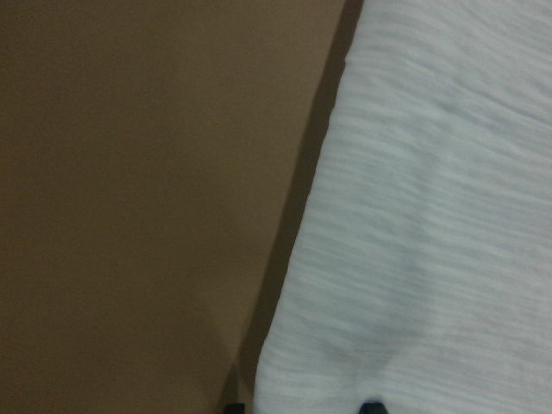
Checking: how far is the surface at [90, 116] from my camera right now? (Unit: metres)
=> Approx. 0.143 metres.
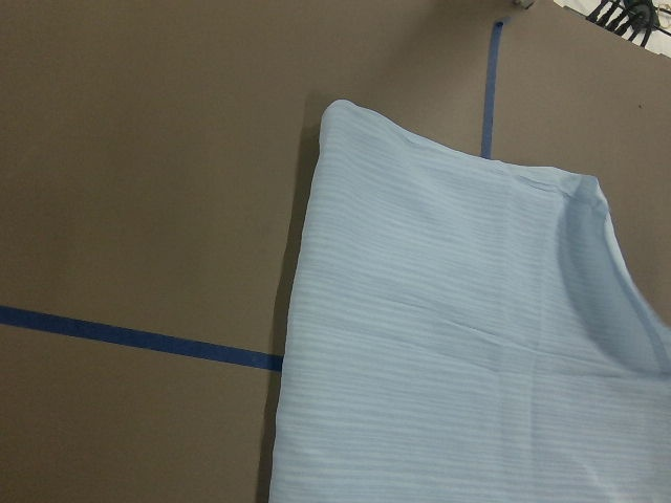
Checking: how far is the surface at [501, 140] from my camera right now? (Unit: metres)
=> Approx. 0.429 metres.
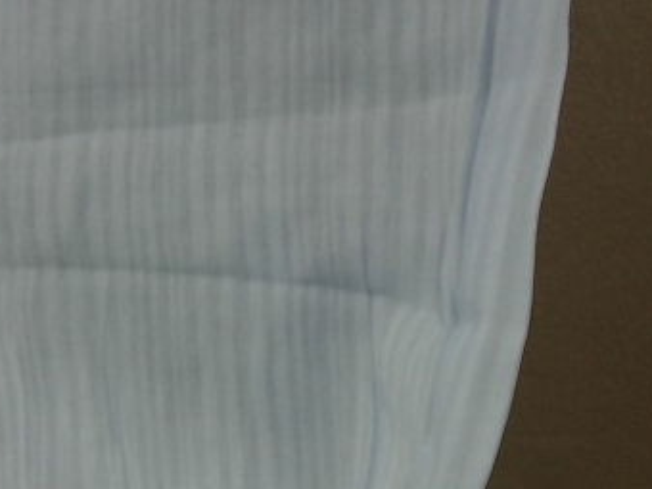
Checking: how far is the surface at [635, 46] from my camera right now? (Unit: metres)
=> Approx. 0.182 metres.
